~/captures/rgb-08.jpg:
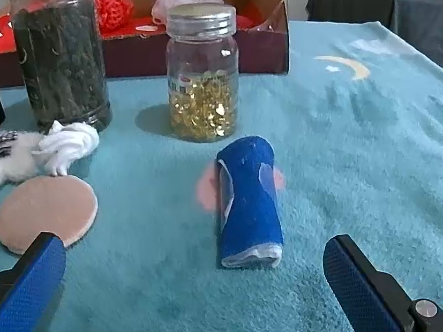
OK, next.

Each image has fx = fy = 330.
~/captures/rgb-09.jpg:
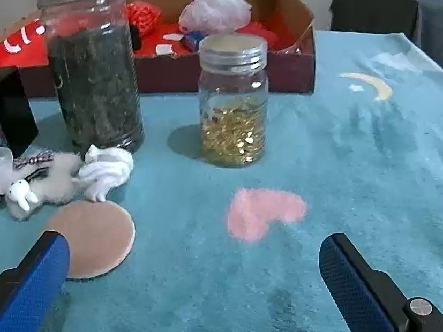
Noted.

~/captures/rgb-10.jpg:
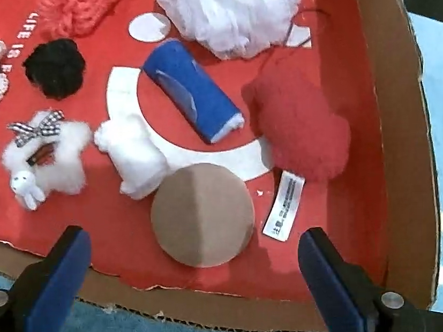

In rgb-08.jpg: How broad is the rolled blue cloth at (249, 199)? 2.8 cm
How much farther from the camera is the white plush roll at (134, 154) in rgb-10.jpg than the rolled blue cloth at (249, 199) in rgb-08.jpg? 3.5 cm
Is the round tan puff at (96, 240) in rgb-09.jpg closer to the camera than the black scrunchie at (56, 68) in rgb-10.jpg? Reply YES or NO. YES
